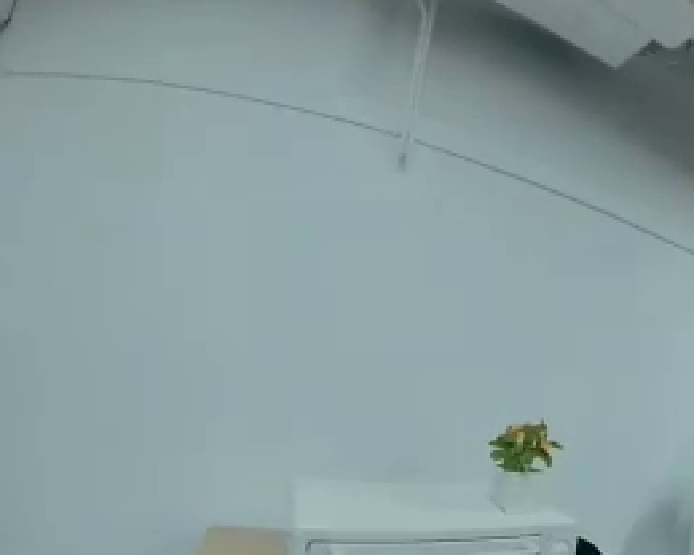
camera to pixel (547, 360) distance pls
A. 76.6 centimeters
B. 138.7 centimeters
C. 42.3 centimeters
B.
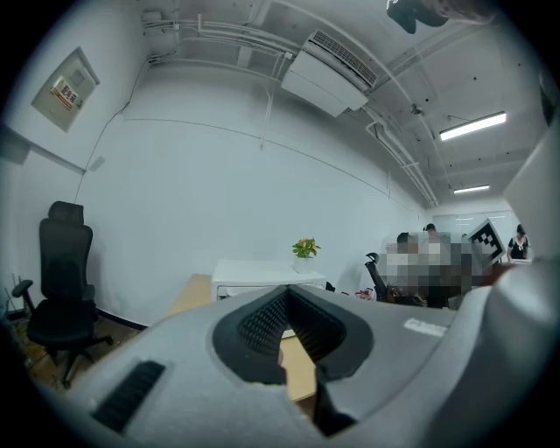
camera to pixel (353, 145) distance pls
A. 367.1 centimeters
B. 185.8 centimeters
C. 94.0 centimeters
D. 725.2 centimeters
B.
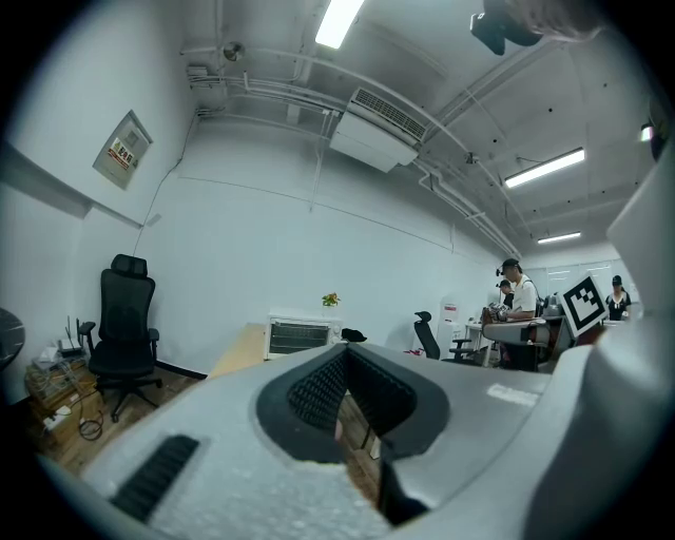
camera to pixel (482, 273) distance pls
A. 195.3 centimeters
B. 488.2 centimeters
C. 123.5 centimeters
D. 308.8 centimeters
D.
